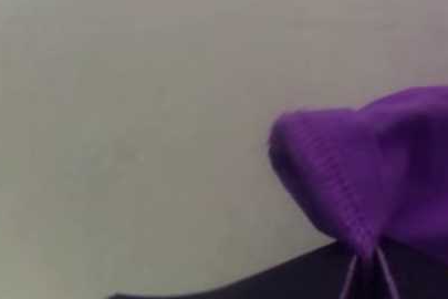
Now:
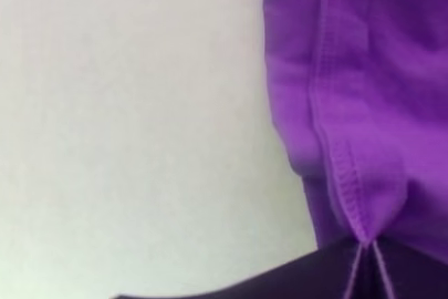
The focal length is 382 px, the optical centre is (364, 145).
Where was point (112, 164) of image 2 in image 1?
out of view
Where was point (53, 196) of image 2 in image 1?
out of view
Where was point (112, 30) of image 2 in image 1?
out of view
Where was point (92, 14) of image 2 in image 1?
out of view
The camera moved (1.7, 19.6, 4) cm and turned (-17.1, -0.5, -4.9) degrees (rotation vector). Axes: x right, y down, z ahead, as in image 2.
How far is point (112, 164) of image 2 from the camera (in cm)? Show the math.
Same point in image 1: out of view, so can't triangulate
Depth by eye ≈ 14.6 cm
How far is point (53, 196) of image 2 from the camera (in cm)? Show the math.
Same point in image 1: out of view, so can't triangulate
Depth by eye ≈ 14.3 cm
